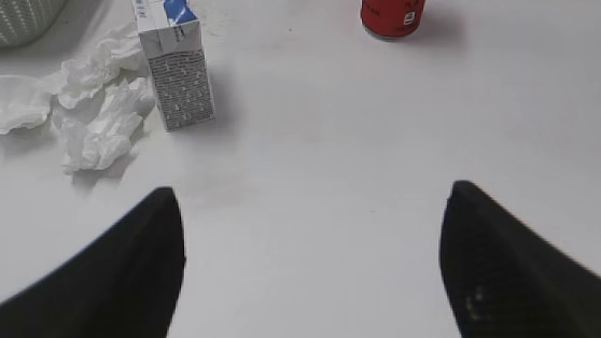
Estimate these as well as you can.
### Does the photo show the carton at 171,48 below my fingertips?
No.

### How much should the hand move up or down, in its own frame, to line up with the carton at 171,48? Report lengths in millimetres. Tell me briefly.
Shift 27 mm down.

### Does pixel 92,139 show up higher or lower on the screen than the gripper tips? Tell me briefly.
In the image, pixel 92,139 appears higher than the gripper tips.

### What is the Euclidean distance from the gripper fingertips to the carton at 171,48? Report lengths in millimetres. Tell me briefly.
250 mm from the fingertips.

